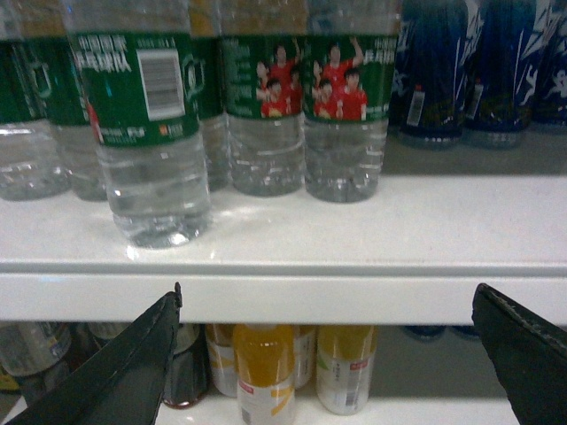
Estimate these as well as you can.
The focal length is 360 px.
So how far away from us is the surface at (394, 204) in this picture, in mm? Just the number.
273

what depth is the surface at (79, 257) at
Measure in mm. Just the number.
216

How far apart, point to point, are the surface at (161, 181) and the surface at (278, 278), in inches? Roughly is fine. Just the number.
3

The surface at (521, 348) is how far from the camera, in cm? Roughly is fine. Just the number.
8

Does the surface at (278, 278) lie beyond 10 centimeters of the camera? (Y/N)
Y

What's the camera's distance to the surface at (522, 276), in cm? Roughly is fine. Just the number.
21

